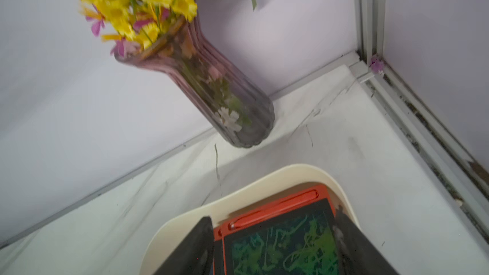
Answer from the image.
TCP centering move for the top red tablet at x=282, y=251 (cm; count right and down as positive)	(1.3, 14.5)
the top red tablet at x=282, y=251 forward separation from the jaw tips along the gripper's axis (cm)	7.3
